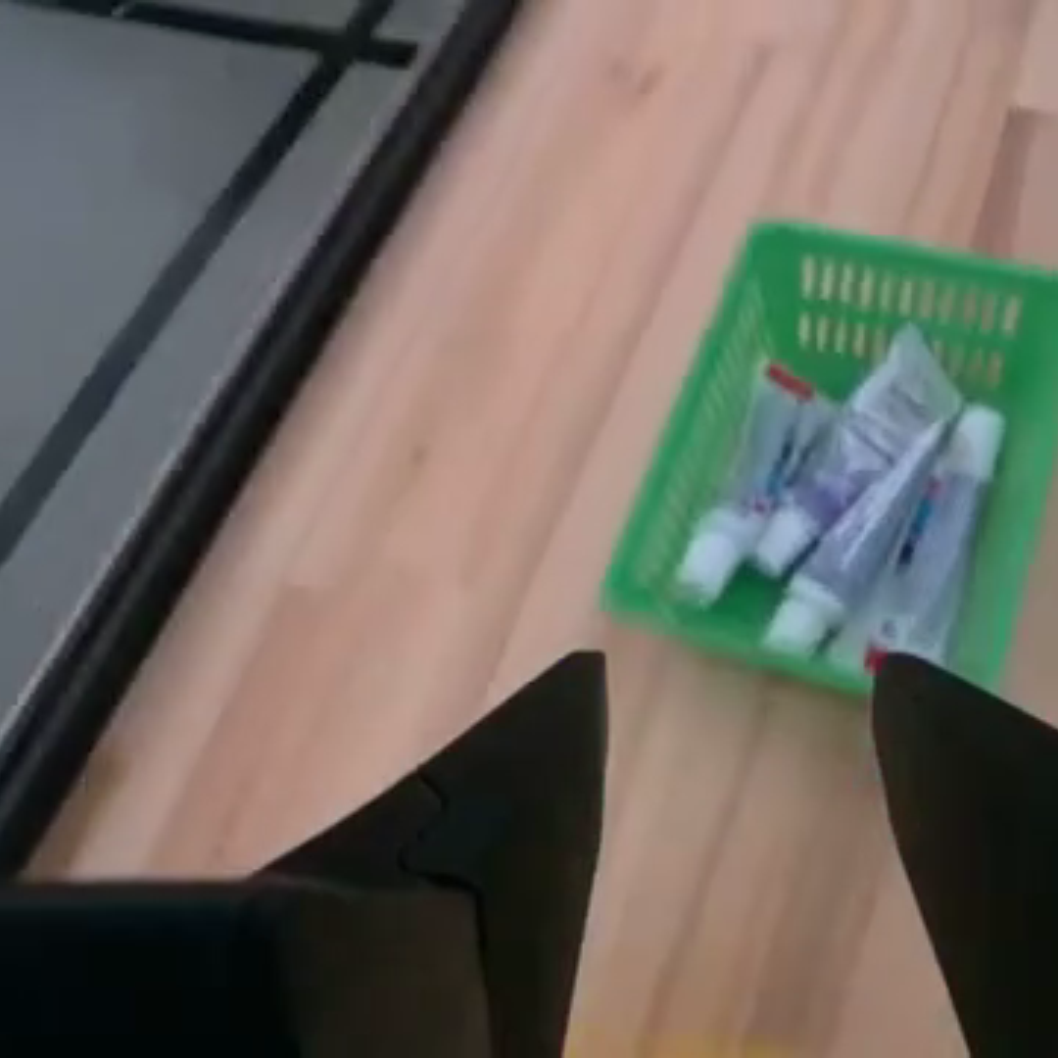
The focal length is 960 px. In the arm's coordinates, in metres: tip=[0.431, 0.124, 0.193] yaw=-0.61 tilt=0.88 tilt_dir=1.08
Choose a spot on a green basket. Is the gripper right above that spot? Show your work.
Green basket: pixel (824, 289)
Where the gripper would land: (795, 938)
Gap right in the picture ≈ 0.028 m
Gap up in the picture ≈ 0.210 m
Picture right, in the arm's axes = (cos(yaw), sin(yaw)) = (cos(-0.61), sin(-0.61)) = (0.820, -0.573)
Picture up, in the arm's axes = (-sin(yaw), cos(yaw)) = (0.573, 0.820)
Move = gap right × picture right + gap up × picture up = 0.028 × (0.820, -0.573) + 0.210 × (0.573, 0.820) = (0.143, 0.156) m
Goal = tip + move = (0.431, 0.124) + (0.143, 0.156) = (0.574, 0.280) m
Length of the move = √(0.143² + 0.156²) = 0.212 m
Lined up (within 0.02 m)? 0.212 ≥ 0.02, so no
